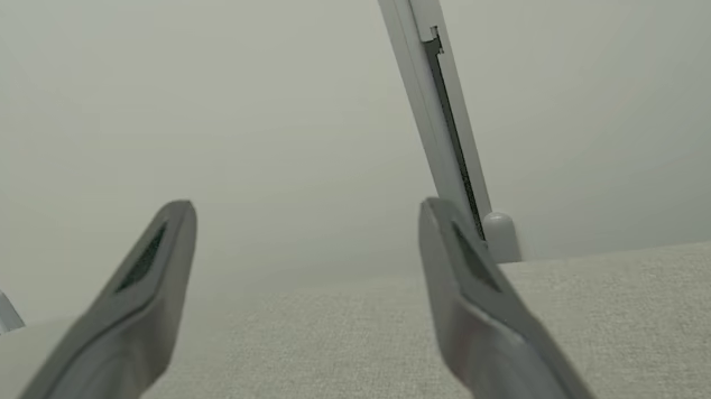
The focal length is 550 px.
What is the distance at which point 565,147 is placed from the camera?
694 mm

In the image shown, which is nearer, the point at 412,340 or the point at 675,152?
the point at 412,340

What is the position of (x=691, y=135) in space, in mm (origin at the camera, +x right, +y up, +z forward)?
(374, 74, 653)

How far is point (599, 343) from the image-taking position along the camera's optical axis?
0.343m

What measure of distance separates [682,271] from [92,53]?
2.518ft

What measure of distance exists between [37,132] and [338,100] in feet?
1.750

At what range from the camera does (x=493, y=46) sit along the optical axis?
652mm

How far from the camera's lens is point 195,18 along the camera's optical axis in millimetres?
715

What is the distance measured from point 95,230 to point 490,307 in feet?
3.267

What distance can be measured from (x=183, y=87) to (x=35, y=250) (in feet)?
1.669

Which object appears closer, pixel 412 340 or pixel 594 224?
pixel 412 340

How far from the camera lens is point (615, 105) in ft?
2.148

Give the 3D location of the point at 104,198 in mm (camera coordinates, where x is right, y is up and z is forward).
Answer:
(-430, -2, 914)

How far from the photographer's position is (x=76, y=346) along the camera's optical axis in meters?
0.071

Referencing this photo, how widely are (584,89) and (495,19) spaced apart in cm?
13.0

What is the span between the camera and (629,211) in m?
0.718

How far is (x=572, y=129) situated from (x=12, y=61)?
32.62 inches

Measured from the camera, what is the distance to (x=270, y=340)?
451 mm

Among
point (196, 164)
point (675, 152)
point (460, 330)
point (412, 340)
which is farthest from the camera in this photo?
point (196, 164)

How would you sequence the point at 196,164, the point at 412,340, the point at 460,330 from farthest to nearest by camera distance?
the point at 196,164
the point at 412,340
the point at 460,330

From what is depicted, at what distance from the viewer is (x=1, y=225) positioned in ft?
3.288

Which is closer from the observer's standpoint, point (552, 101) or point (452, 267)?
point (452, 267)

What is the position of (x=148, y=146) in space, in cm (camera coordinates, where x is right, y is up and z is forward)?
(-32.7, 8.2, 83.9)
